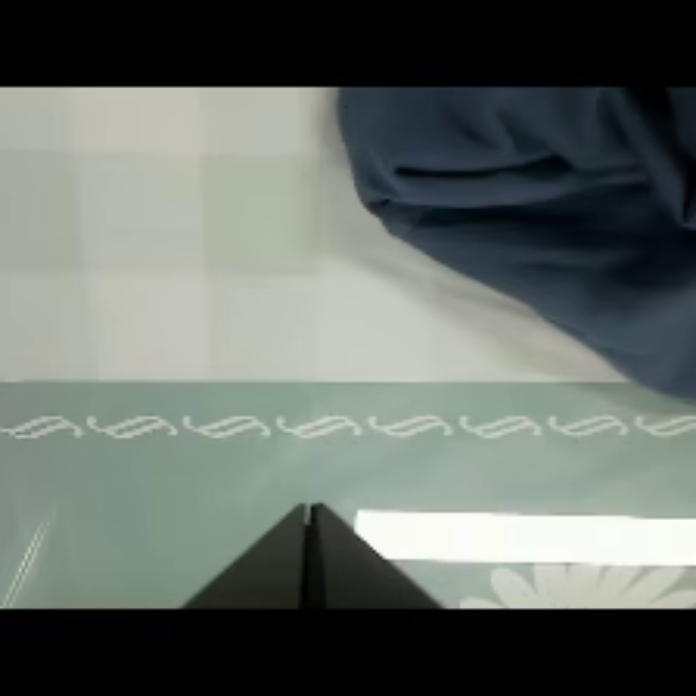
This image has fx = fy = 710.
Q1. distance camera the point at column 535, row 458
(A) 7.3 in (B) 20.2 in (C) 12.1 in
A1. (C) 12.1 in

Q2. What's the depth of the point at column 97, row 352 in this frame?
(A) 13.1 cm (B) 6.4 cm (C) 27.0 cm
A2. (C) 27.0 cm

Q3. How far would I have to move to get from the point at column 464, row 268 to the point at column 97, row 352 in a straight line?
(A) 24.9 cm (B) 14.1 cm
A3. (B) 14.1 cm

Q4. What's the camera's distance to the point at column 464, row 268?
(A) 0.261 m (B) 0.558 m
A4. (A) 0.261 m

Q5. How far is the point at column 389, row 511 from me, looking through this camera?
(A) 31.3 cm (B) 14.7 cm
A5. (A) 31.3 cm

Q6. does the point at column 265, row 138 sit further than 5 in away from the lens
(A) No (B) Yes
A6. (B) Yes

